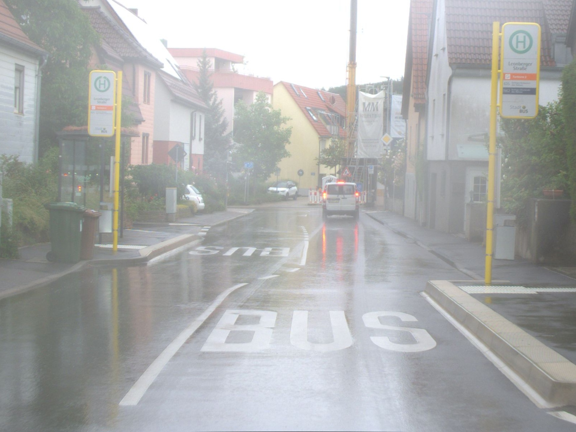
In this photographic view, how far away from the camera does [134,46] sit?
54420 millimetres

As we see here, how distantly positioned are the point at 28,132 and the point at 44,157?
1928 mm

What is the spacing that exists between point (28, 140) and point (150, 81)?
2223cm

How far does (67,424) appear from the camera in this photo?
7.77 m

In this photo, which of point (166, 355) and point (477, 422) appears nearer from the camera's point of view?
point (477, 422)

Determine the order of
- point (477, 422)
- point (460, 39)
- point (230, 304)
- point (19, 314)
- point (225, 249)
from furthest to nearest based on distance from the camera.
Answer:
point (460, 39), point (225, 249), point (19, 314), point (230, 304), point (477, 422)

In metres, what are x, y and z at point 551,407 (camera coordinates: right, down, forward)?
(1.75, 1.26, 8.17)

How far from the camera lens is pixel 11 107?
101 ft

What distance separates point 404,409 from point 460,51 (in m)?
33.4

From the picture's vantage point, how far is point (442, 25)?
155 ft

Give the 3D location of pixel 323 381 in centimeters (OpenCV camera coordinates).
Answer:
(24, 113, 849)

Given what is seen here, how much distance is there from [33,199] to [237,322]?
12.4 metres

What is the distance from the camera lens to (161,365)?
1055cm

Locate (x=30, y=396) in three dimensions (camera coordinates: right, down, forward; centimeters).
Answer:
(-184, 128, 884)

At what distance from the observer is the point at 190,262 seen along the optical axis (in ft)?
165

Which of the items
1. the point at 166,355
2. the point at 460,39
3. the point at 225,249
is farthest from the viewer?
the point at 460,39

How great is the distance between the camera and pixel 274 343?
12318mm

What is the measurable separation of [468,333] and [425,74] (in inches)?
1813

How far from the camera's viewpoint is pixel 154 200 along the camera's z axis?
47.6 meters

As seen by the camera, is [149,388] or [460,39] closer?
[149,388]

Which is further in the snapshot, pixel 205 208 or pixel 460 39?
pixel 205 208

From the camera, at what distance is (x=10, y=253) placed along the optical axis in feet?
72.7

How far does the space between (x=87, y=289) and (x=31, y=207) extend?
384cm
